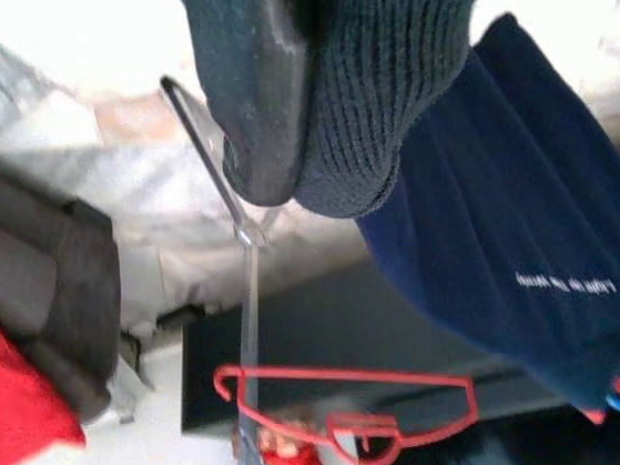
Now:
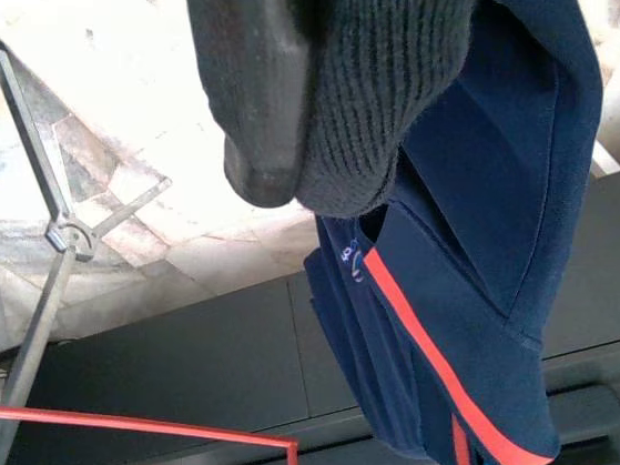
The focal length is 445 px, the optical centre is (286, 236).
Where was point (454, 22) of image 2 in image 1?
on the gripper
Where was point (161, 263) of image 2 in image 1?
[290, 235]
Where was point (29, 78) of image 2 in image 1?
[193, 104]
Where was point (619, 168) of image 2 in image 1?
out of view
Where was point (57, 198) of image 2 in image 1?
[235, 204]
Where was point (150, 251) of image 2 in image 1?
[281, 226]
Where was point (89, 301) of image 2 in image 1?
[230, 271]
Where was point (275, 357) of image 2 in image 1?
[411, 314]
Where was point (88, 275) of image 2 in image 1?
[230, 251]
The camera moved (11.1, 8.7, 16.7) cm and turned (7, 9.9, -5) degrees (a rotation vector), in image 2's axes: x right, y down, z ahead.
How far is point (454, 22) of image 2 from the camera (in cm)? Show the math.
Match in image 1: it moves with the camera, so can't triangulate
Depth by eye ≈ 6.9 cm
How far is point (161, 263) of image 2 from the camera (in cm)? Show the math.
Match in image 1: (290, 235)
Lens distortion: small
Without the rotation = (290, 235) rotated by (-7, -9.9, 5) degrees = (210, 287)
Disparity in x = 210 − 161 = 49 px
Pixels from centre = 210 − 286 = -76 px
Depth = (focal length × move right − pixels from centre × move ahead) ÷ disparity = (445 × 11.1 − (-76) × 16.7) ÷ 49 = (4939.5 − (-1269.2)) ÷ 49 = 6208.7 ÷ 49 = 126.7 cm
